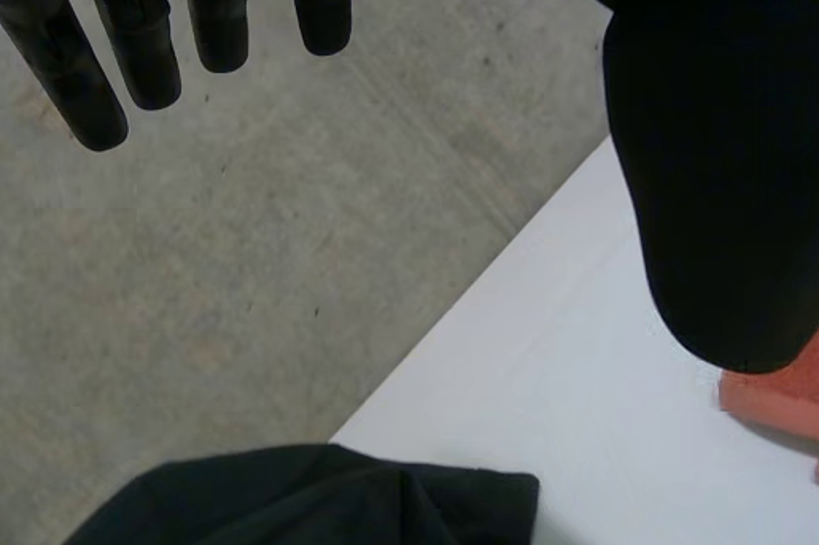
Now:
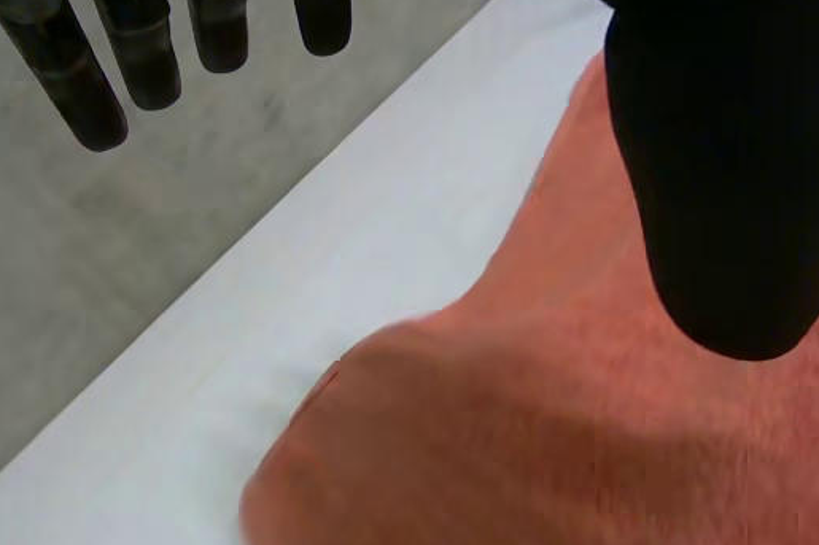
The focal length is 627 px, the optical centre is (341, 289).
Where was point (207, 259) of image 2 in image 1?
[551, 186]
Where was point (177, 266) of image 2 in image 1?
[528, 192]
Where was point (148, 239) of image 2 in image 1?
[506, 170]
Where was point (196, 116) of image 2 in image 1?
[540, 63]
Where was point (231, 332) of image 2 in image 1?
[615, 229]
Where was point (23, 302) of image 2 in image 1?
[419, 224]
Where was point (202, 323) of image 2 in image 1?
[575, 229]
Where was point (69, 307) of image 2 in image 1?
[450, 227]
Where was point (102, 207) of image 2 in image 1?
[472, 146]
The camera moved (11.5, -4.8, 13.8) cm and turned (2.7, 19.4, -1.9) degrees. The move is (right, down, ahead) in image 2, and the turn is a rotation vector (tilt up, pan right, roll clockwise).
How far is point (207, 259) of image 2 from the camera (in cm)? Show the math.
Match in image 1: (551, 186)
Lens distortion: small
Corrected for the turn = (551, 186) rotated by (-2.7, -19.4, 1.9) degrees = (333, 224)
Shift in x = 333 - 207 = 126 px
Pixels from centre = 333 - 341 = -8 px
Depth = (focal length * move right - pixels from centre * move ahead) / shift = (627 * 11.5 - (-8) * 13.8) / 126 = (7210.5 - (-110.4)) / 126 = 7320.9 / 126 = 58.1 cm
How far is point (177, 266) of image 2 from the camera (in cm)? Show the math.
Match in image 1: (528, 192)
Lens distortion: small
Corrected for the turn = (528, 192) rotated by (-2.7, -19.4, 1.9) degrees = (312, 228)
Shift in x = 312 - 177 = 135 px
Pixels from centre = 312 - 341 = -29 px
Depth = (focal length * move right - pixels from centre * move ahead) / shift = (627 * 11.5 - (-29) * 13.8) / 135 = (7210.5 - (-400.2)) / 135 = 7610.7 / 135 = 56.4 cm
